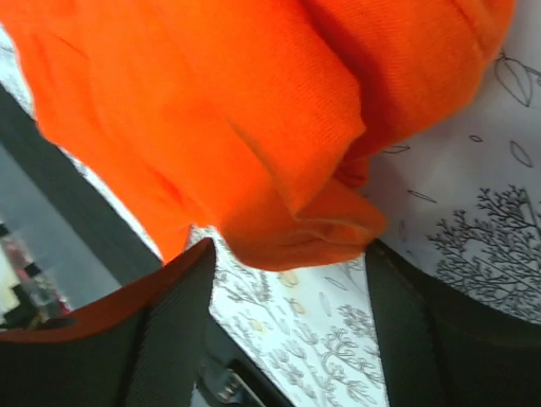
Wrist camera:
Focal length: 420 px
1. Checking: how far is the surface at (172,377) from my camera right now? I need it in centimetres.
9.8 cm
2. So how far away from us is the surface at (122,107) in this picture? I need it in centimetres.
15.9 cm
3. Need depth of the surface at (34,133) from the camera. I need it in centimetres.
37.1 cm
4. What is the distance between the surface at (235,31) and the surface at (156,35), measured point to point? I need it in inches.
2.9 in
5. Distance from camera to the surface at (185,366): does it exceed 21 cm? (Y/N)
N
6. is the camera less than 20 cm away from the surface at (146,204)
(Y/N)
N
